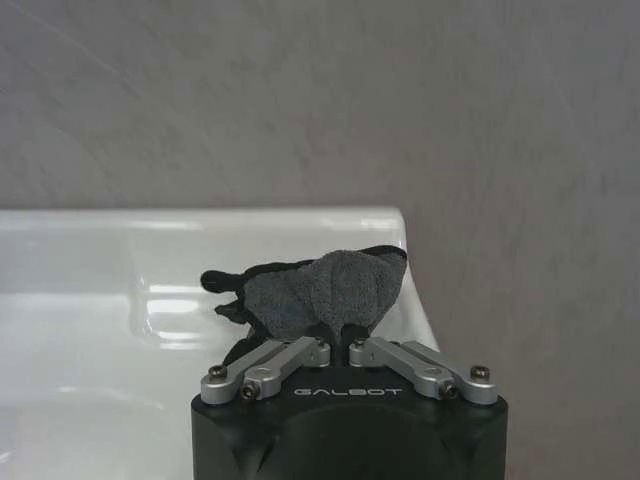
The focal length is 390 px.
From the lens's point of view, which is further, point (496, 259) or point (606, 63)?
point (496, 259)

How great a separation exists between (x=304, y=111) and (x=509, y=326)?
1.062 ft

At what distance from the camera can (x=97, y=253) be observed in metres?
0.306

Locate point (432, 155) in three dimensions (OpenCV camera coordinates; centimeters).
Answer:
(9.4, -7.0, 31.2)

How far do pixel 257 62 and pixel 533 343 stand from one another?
1.370 feet

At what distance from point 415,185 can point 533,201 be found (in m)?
0.110

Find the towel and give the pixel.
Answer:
(317, 291)

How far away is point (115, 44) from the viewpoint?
0.834ft

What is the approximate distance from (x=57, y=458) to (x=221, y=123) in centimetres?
24.5

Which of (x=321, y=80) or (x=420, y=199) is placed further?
(x=420, y=199)

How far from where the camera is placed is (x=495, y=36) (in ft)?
0.874

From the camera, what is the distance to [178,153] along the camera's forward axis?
0.976ft

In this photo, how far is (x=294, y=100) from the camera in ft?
0.925

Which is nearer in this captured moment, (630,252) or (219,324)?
(219,324)

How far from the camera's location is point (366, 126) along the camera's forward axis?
0.970ft

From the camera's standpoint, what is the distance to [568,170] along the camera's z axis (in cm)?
32.7

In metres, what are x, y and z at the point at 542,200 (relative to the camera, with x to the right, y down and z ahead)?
(0.200, -0.037, 0.341)

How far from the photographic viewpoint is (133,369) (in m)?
0.276
